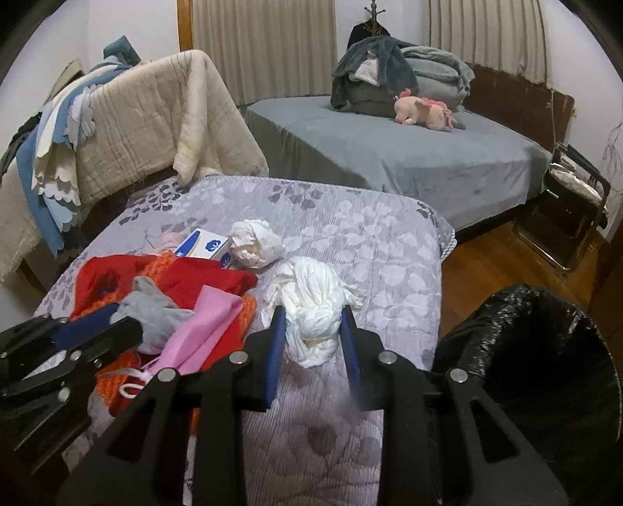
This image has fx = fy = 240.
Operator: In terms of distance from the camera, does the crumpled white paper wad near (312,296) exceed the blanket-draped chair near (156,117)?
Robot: No
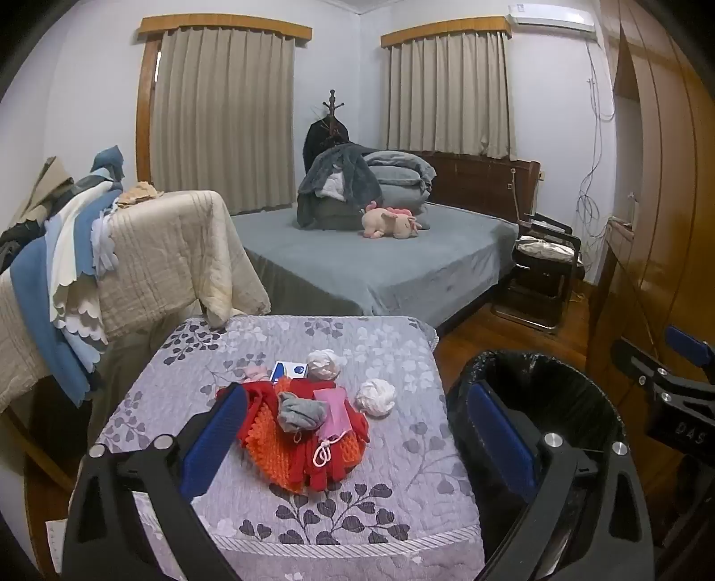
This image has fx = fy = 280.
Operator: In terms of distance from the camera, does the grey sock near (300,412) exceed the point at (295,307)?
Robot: No
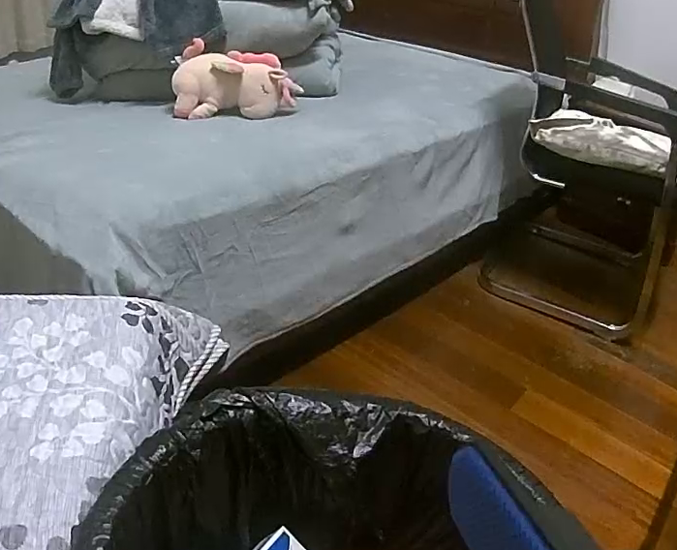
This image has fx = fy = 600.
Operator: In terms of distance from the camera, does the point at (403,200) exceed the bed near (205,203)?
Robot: Yes
